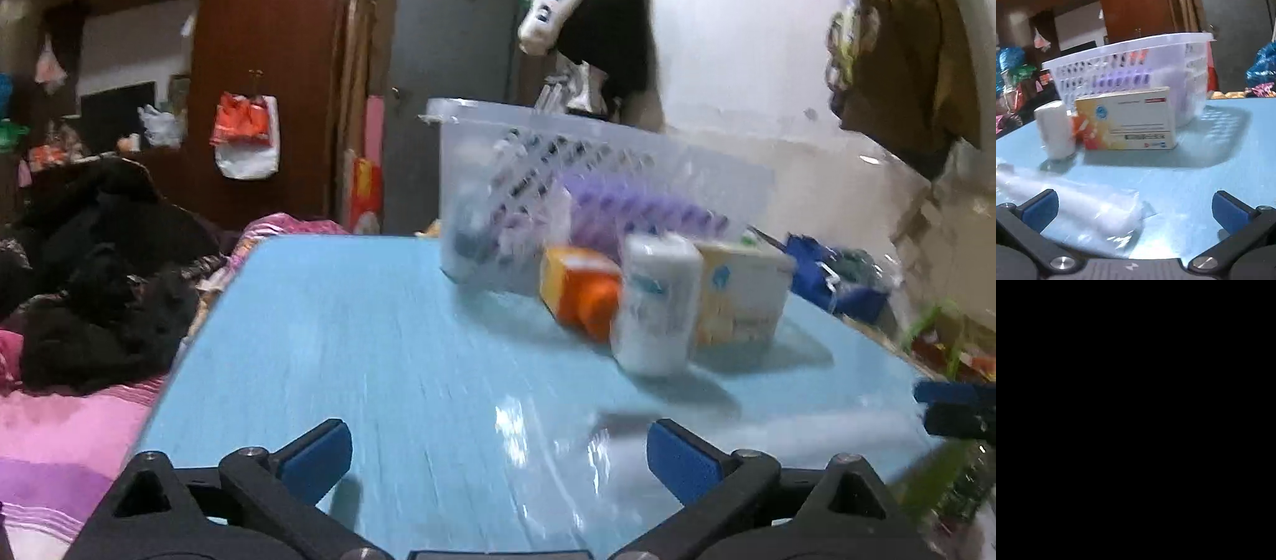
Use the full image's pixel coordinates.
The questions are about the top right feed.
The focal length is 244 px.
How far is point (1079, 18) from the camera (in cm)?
317.6
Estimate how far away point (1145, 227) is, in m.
0.165
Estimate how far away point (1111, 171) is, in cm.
25.8
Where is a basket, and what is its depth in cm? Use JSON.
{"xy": [1132, 79], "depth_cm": 33.2}
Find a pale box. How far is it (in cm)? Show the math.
Position in the image: (1127, 118)
Edge pixels: (1122, 91), (1129, 150)
Apparent span = sqrt((1129 - 1122)**2 + (150 - 91)**2) = 59 px
Actual span ~ 7.2 cm
Distance from the camera = focal length * actual span / apparent span = 244 * 7.2 / 59 = 29.8 cm
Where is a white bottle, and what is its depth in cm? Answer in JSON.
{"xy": [1054, 133], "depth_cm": 29.4}
